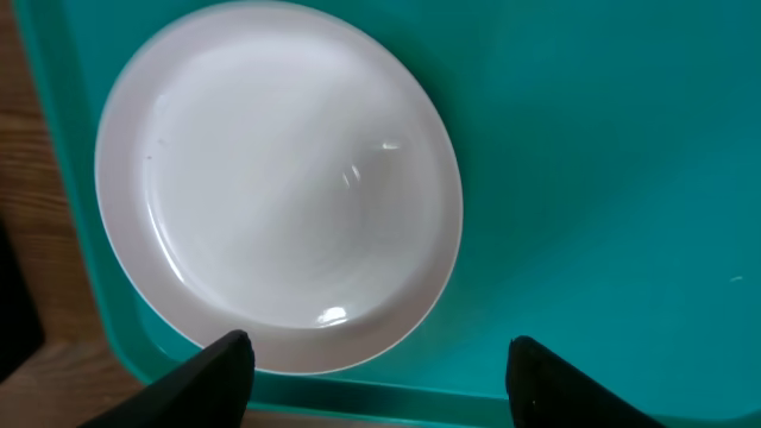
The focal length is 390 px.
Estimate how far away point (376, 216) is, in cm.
19.7
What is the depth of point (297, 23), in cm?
16.4
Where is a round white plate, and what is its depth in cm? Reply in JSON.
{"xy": [280, 183], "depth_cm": 19.6}
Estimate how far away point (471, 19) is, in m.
0.166
